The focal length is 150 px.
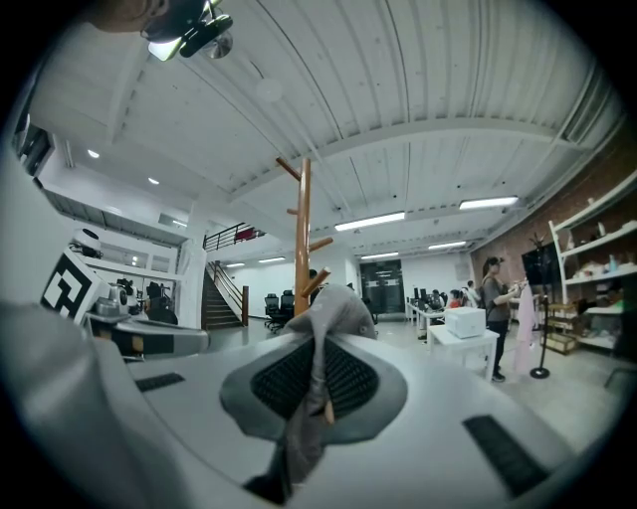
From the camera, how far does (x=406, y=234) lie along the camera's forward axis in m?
3.825

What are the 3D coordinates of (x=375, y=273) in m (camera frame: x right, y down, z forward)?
(1.981, 0.668, 5.151)

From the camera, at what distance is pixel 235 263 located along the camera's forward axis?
5.129 metres

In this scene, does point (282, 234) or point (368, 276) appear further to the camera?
point (368, 276)

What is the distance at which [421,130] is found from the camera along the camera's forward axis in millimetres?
1001

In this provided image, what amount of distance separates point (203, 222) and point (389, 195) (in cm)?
290.4

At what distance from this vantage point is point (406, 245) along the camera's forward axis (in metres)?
4.223

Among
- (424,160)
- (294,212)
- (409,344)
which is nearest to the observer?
(294,212)

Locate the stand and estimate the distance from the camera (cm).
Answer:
(302, 239), 34.3 cm

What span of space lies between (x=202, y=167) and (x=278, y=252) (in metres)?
3.366

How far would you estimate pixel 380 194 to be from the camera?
7.572ft

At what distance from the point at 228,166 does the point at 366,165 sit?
71.07 inches

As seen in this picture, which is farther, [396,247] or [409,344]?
[396,247]

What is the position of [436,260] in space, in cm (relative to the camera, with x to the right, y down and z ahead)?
(397.4, 19.6, 439.0)

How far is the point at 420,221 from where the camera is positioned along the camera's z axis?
9.260 feet

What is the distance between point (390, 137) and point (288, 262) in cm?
413.0

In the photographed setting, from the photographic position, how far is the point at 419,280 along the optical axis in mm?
4528

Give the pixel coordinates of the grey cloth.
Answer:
(317,342)

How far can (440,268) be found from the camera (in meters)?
4.285
